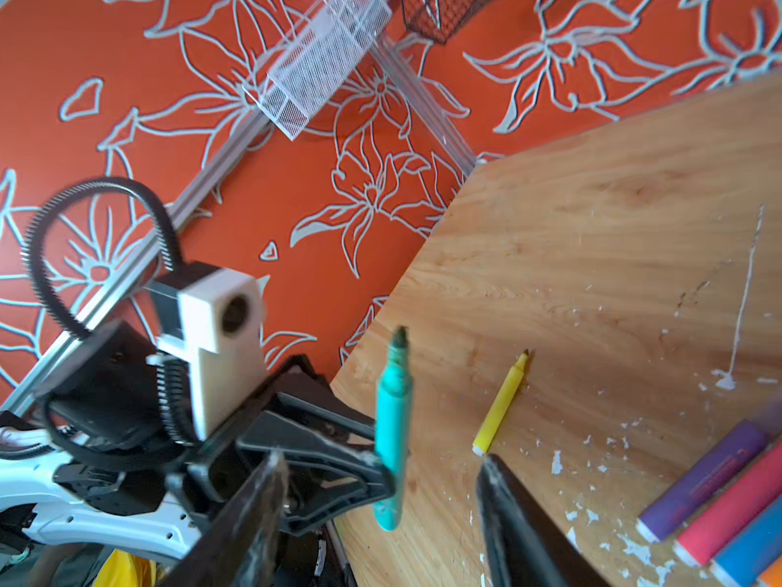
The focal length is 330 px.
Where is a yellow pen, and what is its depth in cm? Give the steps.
Position in the image: (501, 404)
Endpoints: (477, 454), (526, 350)
Size in the image = √((526 − 477)² + (454 − 350)²) = 115 px
Physical size ≈ 12.2 cm
Depth = focal length × physical size / size in the image = 330 × 12.2 / 115 = 35.0 cm
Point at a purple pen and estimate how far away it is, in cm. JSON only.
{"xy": [749, 437], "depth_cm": 21.5}
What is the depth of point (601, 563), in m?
0.238
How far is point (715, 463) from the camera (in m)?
0.219
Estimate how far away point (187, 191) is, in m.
0.590
